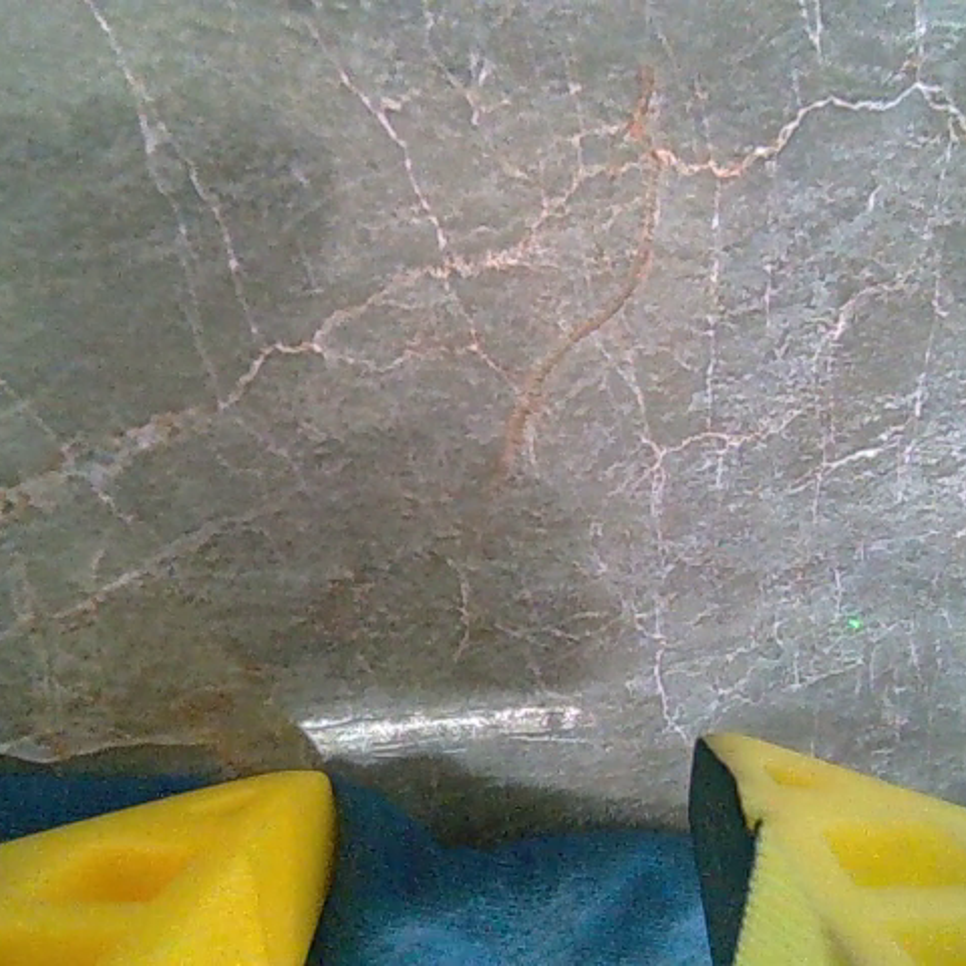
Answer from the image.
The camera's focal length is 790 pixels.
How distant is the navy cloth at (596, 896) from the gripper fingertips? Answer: Distance from the claw tips to the navy cloth at (596, 896) is estimated at 0.023 m.
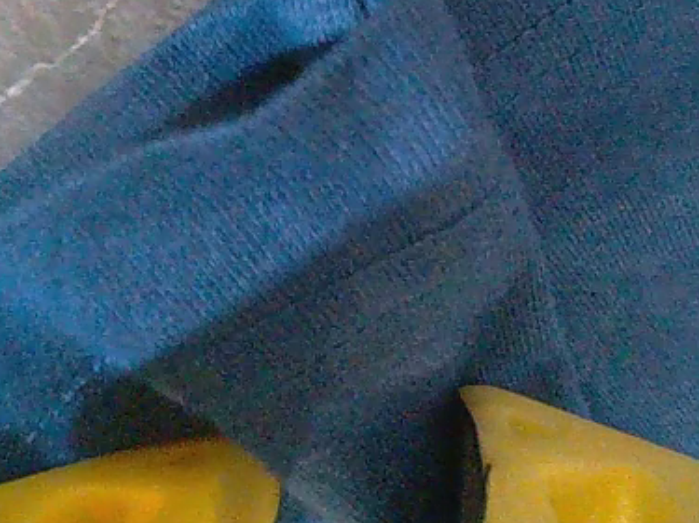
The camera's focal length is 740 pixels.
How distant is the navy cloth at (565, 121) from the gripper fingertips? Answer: Distance from the claw tips to the navy cloth at (565, 121) is estimated at 0.048 m.
